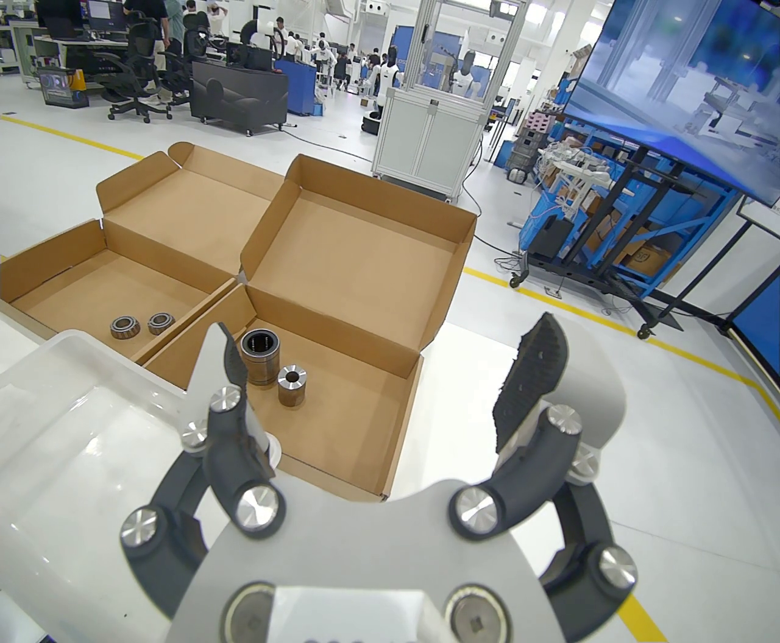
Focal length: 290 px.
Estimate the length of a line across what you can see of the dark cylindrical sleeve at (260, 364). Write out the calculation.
Real size ≈ 8.5 cm
Opposite edges: (259, 328), (261, 386)
Size in pixels = √((261 - 259)² + (386 - 328)²) = 58 px
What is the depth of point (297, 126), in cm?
396.4
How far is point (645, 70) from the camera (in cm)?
128.3
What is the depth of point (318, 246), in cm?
49.4
